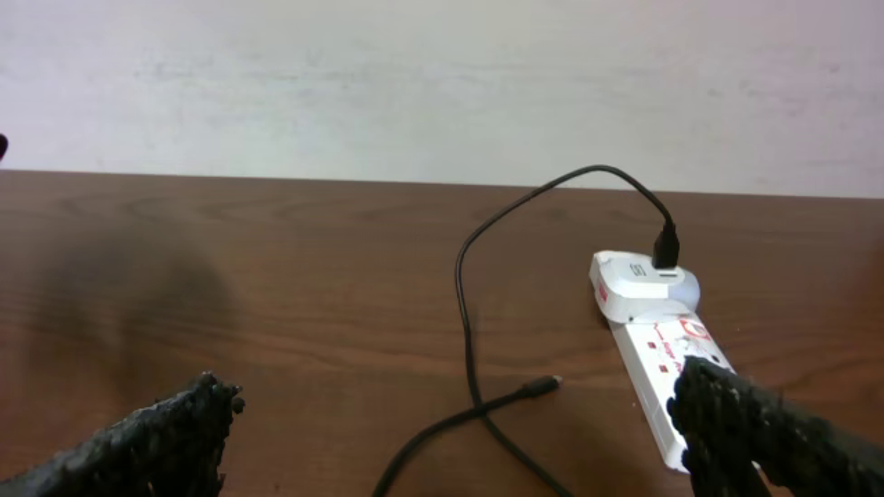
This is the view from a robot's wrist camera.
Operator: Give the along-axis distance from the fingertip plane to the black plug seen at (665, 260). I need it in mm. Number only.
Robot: 227
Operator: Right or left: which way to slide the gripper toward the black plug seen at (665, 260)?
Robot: right
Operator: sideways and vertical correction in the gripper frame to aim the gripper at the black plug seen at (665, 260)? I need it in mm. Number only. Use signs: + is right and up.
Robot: [168, -76]
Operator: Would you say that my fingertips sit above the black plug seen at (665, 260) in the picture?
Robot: no
